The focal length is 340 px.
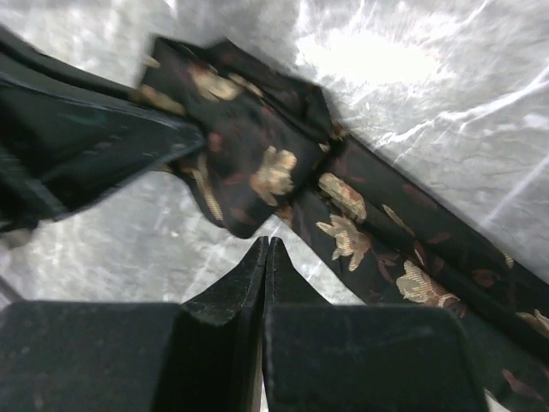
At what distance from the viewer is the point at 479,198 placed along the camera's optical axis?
14.3 centimetres

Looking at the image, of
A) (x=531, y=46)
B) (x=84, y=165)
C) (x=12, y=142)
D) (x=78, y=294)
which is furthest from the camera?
(x=78, y=294)

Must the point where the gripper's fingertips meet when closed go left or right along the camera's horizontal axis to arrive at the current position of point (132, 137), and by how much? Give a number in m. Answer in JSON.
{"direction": "left", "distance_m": 0.069}

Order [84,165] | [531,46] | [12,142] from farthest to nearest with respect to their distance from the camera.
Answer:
[84,165]
[12,142]
[531,46]

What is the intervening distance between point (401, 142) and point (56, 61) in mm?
169

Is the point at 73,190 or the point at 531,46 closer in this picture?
the point at 531,46

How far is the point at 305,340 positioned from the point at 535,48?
144 millimetres

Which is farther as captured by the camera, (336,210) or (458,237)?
(336,210)

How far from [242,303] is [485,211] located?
0.12 m

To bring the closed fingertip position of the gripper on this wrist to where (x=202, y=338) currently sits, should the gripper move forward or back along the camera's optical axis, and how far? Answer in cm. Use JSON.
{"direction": "back", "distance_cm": 10.5}

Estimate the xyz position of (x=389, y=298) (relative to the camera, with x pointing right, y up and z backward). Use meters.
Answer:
(0.052, -0.045, -0.162)

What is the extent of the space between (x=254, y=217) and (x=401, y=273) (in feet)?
0.25

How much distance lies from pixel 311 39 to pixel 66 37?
22.4 cm

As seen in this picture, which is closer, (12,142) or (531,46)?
(531,46)

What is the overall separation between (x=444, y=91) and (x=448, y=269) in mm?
78

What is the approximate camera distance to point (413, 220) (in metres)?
0.16

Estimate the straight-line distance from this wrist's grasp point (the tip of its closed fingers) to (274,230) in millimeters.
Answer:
58

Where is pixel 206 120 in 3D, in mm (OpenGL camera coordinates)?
(-38, 42, -169)

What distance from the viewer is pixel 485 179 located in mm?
139

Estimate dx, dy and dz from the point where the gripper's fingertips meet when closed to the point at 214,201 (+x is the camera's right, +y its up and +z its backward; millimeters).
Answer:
(-29, 20, -27)

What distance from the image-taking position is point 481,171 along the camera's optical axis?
0.14 metres

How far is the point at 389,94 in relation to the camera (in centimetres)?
15.1

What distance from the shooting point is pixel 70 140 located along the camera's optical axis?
0.16 metres

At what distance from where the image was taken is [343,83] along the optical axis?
0.16 metres

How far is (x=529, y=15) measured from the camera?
119mm

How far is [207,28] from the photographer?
0.20 meters

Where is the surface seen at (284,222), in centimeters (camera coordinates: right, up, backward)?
(0.2, -1.1, -19.4)
